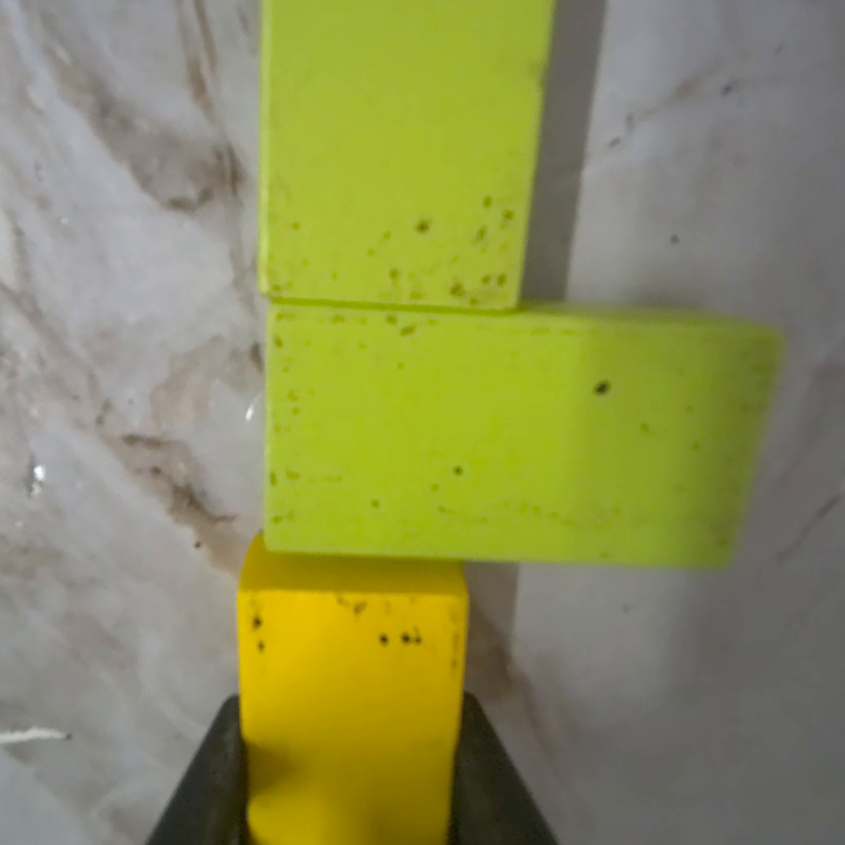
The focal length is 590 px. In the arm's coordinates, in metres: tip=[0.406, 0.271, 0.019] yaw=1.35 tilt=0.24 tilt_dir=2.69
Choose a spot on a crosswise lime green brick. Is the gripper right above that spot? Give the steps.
Crosswise lime green brick: pixel (511, 436)
Where the gripper would land: (354, 727)
Error right in the picture ≈ 0.017 m
Error up in the picture ≈ 0.050 m
Picture right, in the arm's axes = (cos(yaw), sin(yaw)) = (cos(1.35), sin(1.35)) = (0.219, 0.976)
Picture up, in the arm's axes = (-sin(yaw), cos(yaw)) = (-0.976, 0.219)
Move = error right × picture right + error up × picture up = 0.017 × (0.219, 0.976) + 0.050 × (-0.976, 0.219) = (-0.045, 0.028) m
Target = tip + move = (0.406, 0.271) + (-0.045, 0.028) = (0.361, 0.299) m
Distance to move = √((-0.045)² + 0.028²) = 0.053 m
Lined up (within 0.02 m)? 0.053 ≥ 0.02, so no
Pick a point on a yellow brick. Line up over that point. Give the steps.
Yellow brick: pixel (353, 652)
Where the gripper would land: (354, 727)
Error right in the picture ≈ -0.001 m
Error up in the picture ≈ 0.022 m
Picture right, in the arm's axes = (cos(yaw), sin(yaw)) = (cos(1.35), sin(1.35)) = (0.219, 0.976)
Picture up, in the arm's axes = (-sin(yaw), cos(yaw)) = (-0.976, 0.219)
Move = error right × picture right + error up × picture up = -0.001 × (0.219, 0.976) + 0.022 × (-0.976, 0.219) = (-0.022, 0.004) m
Target = tip + move = (0.406, 0.271) + (-0.022, 0.004) = (0.384, 0.275) m
Distance to move = √((-0.022)² + 0.004²) = 0.022 m
Lined up to begin with (within 0.02 m)? 0.022 ≥ 0.02, so no
